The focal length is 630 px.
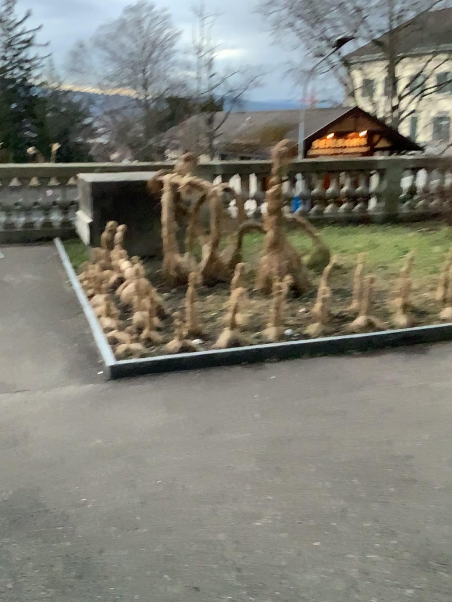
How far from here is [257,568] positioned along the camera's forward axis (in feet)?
7.10

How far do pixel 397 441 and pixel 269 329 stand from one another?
1647 millimetres

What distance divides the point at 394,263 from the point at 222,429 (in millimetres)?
2413

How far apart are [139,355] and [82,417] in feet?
2.72

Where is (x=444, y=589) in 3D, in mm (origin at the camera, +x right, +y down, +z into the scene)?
(715, 946, 2083)

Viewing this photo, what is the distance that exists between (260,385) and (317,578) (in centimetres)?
167

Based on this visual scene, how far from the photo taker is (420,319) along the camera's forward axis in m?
4.81

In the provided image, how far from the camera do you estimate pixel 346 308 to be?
4.84m

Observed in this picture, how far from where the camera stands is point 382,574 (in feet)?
7.01

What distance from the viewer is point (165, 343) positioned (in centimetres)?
426

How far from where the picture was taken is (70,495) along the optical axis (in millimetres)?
2580

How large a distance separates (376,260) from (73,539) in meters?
3.45

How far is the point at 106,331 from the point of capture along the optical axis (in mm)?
4454

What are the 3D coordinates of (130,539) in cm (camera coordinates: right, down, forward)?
(-35, 88, 231)

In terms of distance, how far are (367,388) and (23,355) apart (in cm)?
224

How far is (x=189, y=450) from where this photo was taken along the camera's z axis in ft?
9.75

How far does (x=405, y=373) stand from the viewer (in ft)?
12.8

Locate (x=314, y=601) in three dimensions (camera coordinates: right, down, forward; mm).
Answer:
(281, 960, 2017)
